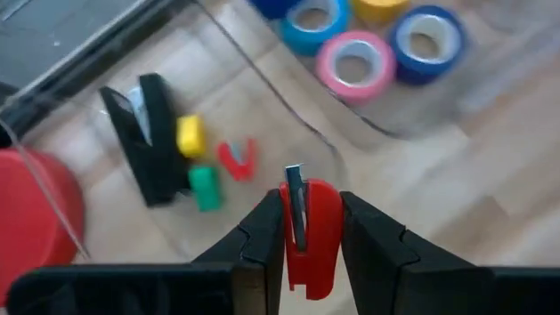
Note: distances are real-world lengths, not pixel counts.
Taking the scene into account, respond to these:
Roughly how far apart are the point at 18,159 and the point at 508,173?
453mm

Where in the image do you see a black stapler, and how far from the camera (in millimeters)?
(150,138), 253 millimeters

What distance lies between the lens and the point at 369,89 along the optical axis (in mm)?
241

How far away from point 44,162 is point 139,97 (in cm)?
12.1

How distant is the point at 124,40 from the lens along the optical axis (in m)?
0.296

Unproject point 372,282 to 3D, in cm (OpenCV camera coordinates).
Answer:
(2.3, 3.1, 7.1)

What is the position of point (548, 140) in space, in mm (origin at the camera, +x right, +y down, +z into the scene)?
(232, -15, 243)

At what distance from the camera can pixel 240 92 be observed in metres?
0.284

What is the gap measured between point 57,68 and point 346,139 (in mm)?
301

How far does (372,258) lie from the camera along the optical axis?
0.231ft

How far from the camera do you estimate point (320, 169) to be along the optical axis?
0.867 feet

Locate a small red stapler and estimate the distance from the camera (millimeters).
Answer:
[311, 236], 94 millimeters

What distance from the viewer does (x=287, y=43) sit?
267 millimetres

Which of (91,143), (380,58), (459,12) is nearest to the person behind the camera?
(380,58)

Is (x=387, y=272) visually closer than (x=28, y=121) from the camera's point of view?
Yes

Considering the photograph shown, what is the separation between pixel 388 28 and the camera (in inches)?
10.34

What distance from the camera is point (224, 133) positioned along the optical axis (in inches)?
11.04

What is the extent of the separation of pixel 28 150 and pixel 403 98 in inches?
14.56

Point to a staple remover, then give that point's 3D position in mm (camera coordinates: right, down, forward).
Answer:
(238, 160), at (-37, 3, 255)

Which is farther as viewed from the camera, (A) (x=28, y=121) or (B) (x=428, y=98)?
(A) (x=28, y=121)
